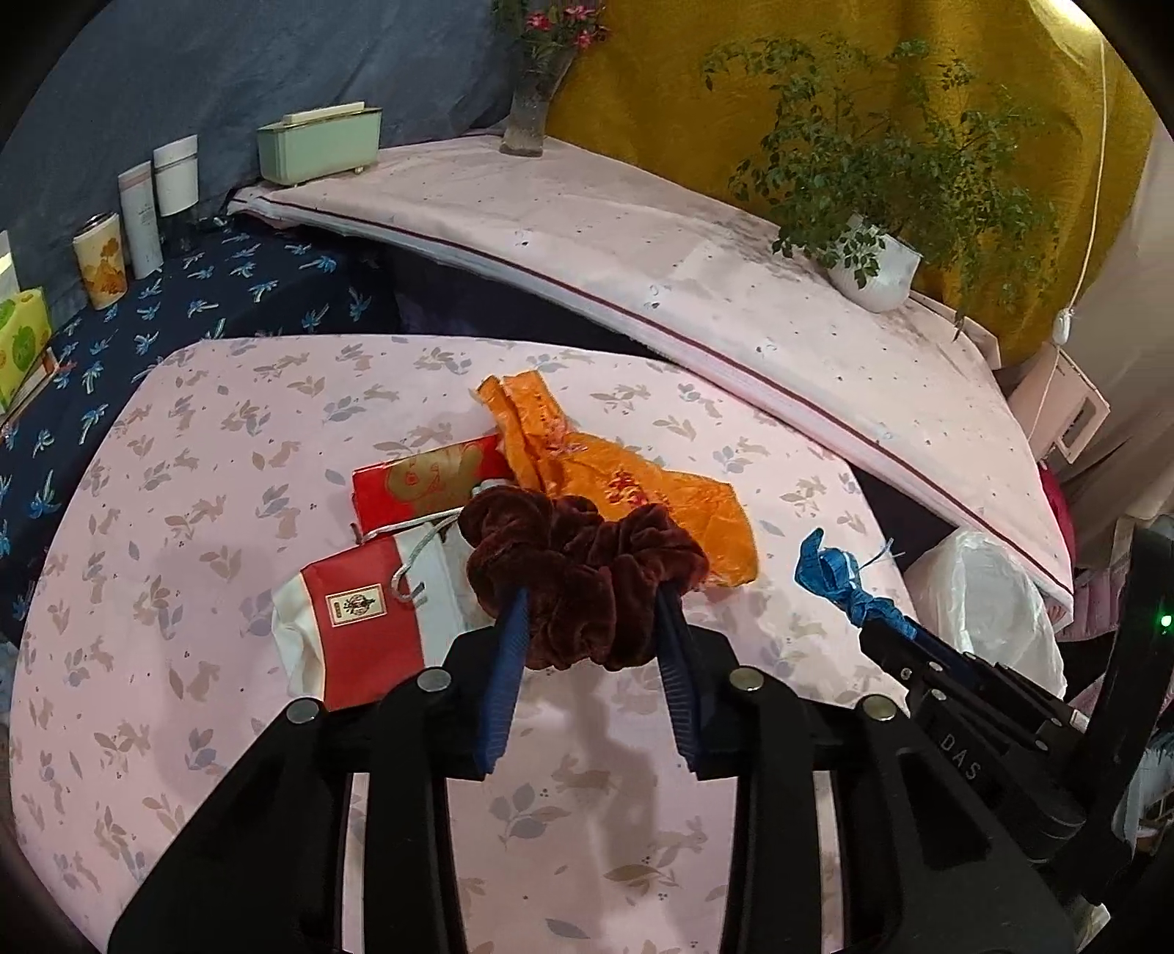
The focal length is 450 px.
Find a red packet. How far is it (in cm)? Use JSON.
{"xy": [430, 481], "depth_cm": 21.4}
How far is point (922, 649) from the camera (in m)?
0.142
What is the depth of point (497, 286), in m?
0.461
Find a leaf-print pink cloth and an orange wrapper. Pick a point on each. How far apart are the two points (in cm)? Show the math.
Leaf-print pink cloth: pixel (218, 485), depth: about 22.1 cm
Orange wrapper: pixel (552, 459), depth: about 21.3 cm
Offset in the image plane: about 22.4 cm
Depth offset = 22.1 - 21.3 = 0.8 cm
Distance = sqrt(offset in the image plane^2 + depth offset^2) = sqrt(22.4^2 + 0.8^2) = 22.4 cm
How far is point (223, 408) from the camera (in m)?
0.261
